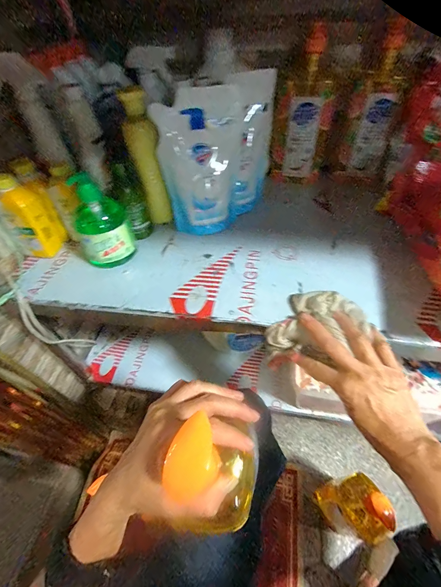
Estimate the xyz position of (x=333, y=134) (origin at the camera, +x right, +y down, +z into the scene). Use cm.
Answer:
(22.2, -31.2, 55.0)

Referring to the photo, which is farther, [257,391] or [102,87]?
[257,391]

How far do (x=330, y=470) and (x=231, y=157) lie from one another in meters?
0.81

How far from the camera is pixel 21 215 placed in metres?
0.45

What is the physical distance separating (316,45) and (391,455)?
2.064ft

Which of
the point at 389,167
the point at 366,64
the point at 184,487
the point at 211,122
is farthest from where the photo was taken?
the point at 389,167

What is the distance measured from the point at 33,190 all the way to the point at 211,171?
0.29 m

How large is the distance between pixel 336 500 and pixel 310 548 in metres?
0.17

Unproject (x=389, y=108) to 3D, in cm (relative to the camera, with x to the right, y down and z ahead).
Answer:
(30.6, -33.5, 51.0)

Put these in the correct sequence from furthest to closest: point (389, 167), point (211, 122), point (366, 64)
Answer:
point (389, 167), point (366, 64), point (211, 122)

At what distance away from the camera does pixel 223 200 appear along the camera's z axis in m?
0.50

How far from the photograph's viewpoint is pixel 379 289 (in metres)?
0.41

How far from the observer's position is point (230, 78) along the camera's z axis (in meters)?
0.40

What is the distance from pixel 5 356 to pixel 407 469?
0.60 metres

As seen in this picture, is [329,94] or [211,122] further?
[329,94]

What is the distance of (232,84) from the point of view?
0.40 meters

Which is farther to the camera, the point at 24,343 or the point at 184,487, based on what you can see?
the point at 24,343

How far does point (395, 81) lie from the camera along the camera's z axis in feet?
1.61

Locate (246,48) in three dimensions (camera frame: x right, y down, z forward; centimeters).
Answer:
(4.8, -46.6, 53.5)

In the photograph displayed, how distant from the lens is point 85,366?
0.68 metres

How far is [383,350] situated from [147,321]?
58.7cm

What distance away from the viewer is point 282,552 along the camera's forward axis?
665mm

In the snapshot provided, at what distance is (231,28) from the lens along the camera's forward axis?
19.64 inches
